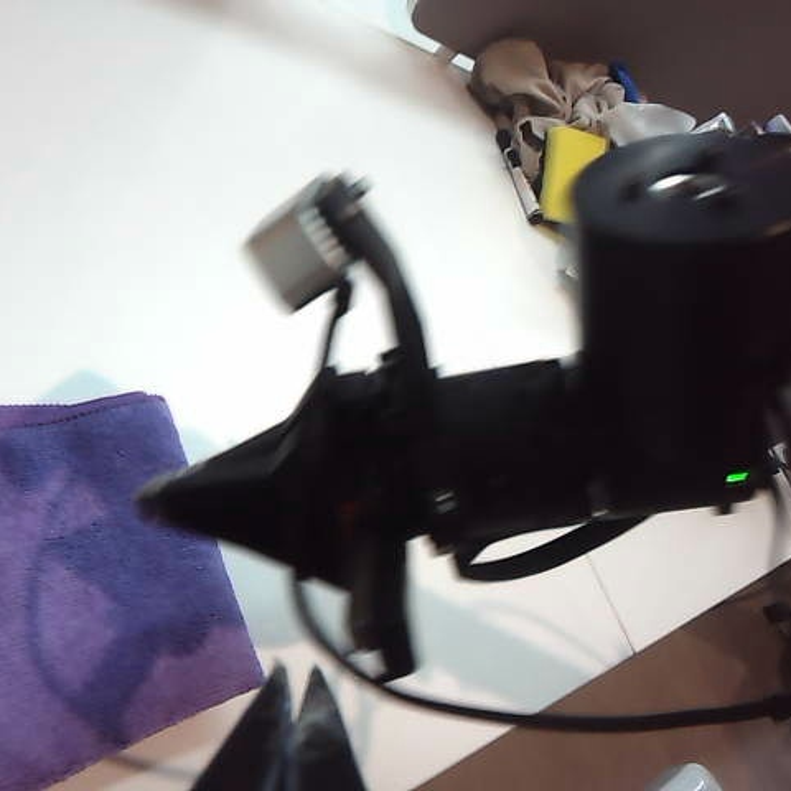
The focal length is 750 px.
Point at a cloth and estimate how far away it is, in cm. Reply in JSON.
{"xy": [531, 94], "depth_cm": 89.7}
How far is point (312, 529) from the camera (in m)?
0.243
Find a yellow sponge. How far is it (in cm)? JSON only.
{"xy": [572, 147], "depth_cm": 86.3}
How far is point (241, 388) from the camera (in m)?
0.447
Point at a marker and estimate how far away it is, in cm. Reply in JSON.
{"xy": [528, 198], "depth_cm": 87.5}
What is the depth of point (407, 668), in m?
0.188
